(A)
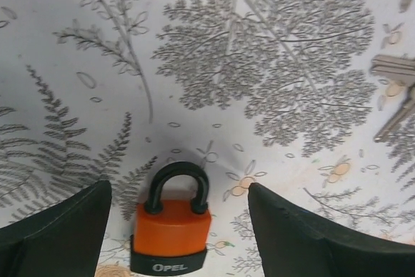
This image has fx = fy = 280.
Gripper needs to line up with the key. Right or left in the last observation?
right

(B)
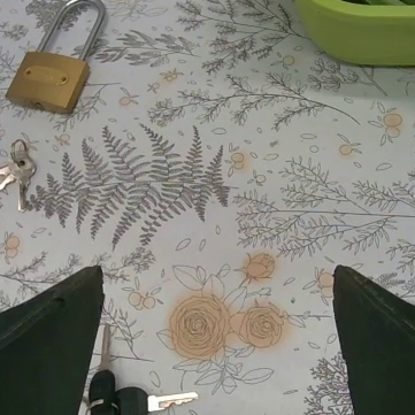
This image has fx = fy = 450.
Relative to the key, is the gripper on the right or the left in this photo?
right

